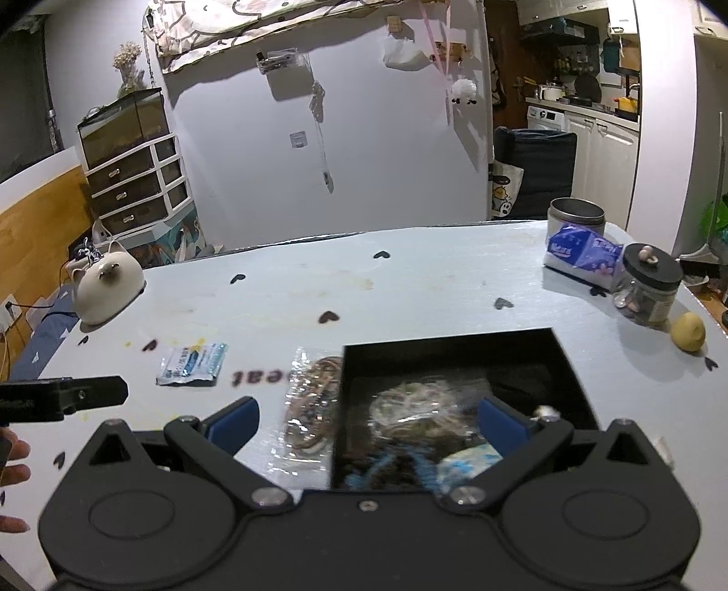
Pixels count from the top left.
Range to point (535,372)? 11.8 in.
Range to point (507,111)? 103.5 in.
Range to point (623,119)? 51.8 in.
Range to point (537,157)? 44.1 in.
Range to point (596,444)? 2.6 in.
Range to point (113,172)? 33.4 in.
